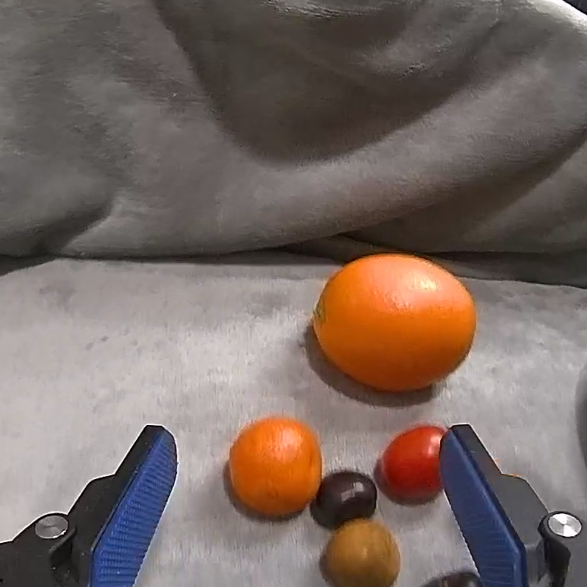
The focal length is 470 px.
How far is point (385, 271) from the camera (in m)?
0.203
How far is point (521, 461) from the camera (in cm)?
21.1
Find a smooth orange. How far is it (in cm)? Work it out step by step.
Pixel: (277, 452)
Edges: (228, 466), (321, 466)
Apparent span = 321 - 228 = 93 px
Real span ≈ 3.4 cm
Depth = focal length · real span / apparent span = 470 · 3.4 / 93 = 17.2 cm
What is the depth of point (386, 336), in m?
0.194
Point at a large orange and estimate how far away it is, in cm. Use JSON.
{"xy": [395, 322], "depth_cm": 19.4}
